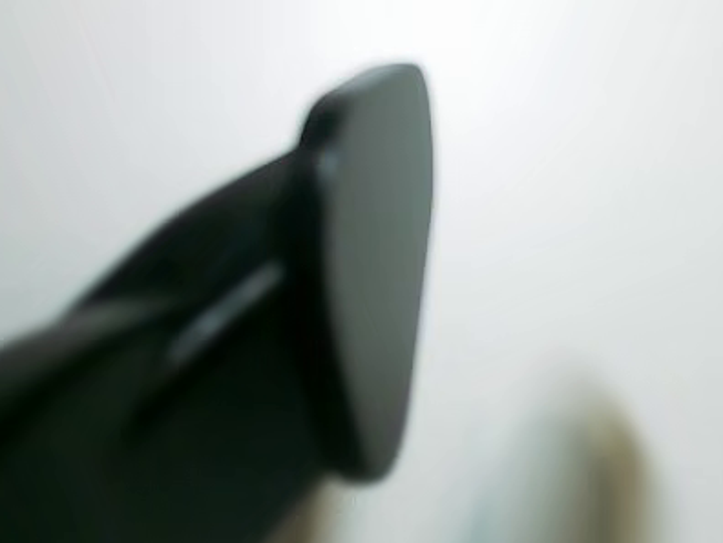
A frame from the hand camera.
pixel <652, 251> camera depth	6.3 inches
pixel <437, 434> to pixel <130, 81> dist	2.8 inches
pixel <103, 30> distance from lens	6.5 inches
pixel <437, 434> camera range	6.0 inches
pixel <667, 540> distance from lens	5.9 inches
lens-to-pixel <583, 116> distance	6.5 inches
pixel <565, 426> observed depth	6.0 inches
